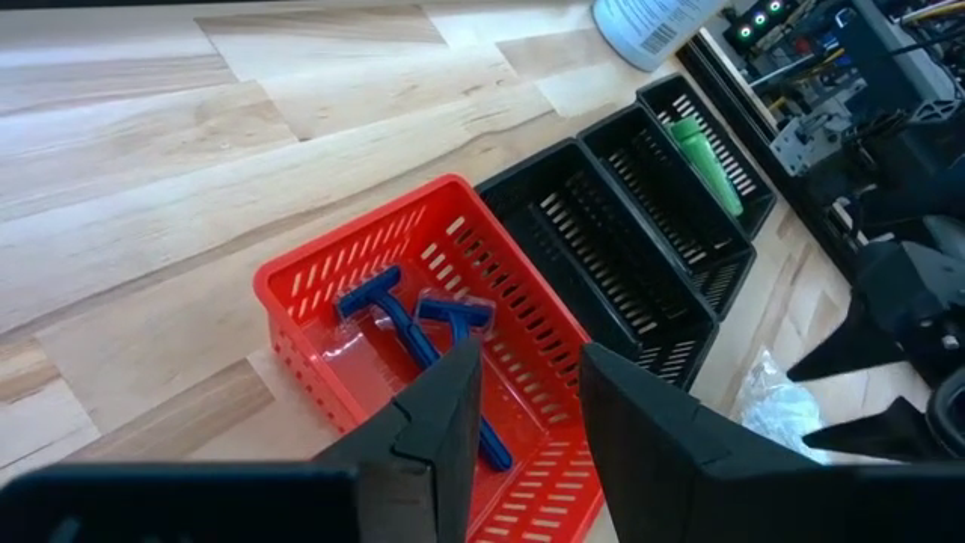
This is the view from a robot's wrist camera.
Please determine the vector pointing from the gripper's fingertips to the small green bottle, with components in mm along the camera axes (x right, y down, z forward).
170, -153, 330

